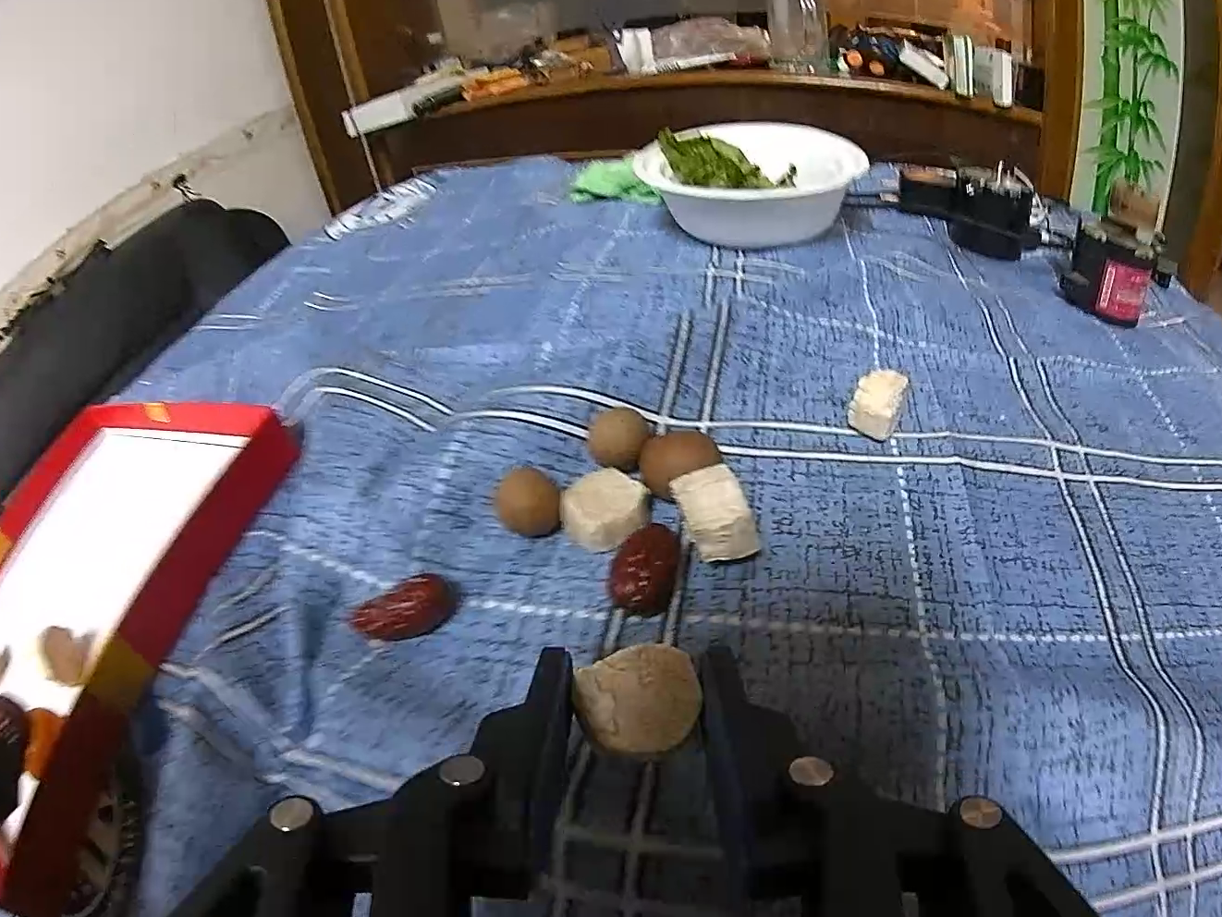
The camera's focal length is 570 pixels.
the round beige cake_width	2 centimetres
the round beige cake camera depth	10 centimetres
